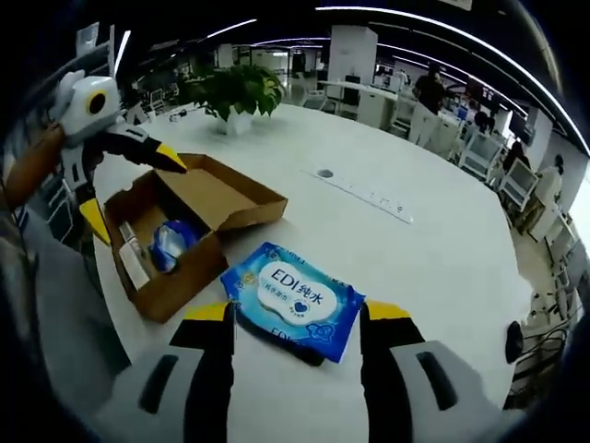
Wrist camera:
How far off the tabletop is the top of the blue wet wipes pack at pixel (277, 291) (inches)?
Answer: 1.8
